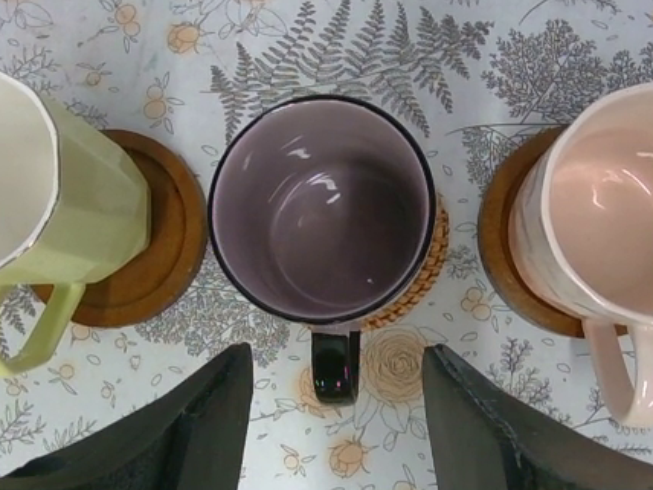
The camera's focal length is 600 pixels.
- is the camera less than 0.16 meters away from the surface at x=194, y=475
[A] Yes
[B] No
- [A]
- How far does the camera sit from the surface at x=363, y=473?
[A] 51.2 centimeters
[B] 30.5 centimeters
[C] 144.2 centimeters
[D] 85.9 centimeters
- [B]
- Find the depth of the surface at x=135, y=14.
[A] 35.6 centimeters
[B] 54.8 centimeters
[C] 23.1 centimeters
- [A]
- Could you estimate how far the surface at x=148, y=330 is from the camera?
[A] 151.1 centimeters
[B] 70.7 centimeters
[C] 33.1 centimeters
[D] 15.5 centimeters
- [C]
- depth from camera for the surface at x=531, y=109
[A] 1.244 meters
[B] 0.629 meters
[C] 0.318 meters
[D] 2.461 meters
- [C]
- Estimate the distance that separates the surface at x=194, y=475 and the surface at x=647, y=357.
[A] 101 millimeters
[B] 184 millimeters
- [B]
